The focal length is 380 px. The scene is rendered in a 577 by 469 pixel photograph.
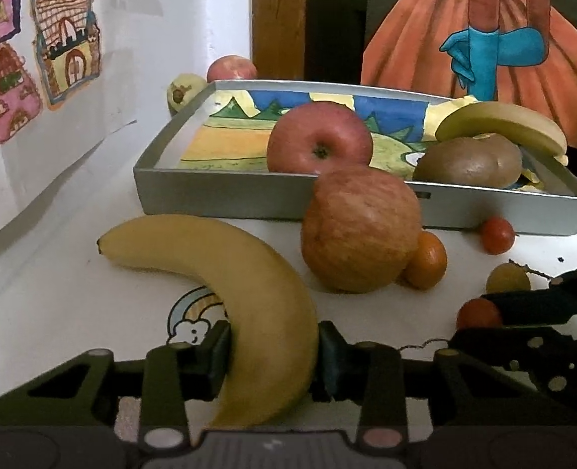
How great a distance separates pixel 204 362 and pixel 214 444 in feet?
0.160

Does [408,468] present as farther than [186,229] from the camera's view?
No

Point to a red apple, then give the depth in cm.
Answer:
(320, 140), 22.6 cm

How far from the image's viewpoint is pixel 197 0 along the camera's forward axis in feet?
1.402

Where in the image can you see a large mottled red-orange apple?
(361,230)

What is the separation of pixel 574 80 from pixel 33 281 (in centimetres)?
101.2

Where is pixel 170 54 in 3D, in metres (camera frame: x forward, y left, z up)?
(0.388, 0.137, 0.213)

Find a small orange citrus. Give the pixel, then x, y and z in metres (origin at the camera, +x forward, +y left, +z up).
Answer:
(424,260), at (0.189, -0.073, -0.014)

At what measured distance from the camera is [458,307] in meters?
0.193

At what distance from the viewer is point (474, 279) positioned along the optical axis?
0.694 ft

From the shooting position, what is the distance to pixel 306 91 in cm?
43.8

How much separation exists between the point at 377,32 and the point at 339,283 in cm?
65.1

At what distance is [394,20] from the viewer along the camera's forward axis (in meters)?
0.630

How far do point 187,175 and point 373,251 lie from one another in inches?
5.09

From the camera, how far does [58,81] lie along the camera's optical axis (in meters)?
0.206

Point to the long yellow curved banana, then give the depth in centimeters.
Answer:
[250, 293], 15.3 centimeters

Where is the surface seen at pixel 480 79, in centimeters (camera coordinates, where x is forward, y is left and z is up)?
(67.0, -41.3, 32.9)

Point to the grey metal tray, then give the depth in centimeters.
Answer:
(220, 195), 23.8 centimeters

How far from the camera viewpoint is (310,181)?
225 mm

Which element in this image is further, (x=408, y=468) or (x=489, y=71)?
(x=489, y=71)

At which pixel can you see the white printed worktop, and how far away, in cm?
(19, 318), 16.3 cm

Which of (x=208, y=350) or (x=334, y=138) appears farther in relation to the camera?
(x=334, y=138)

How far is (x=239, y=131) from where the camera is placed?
1.238 ft
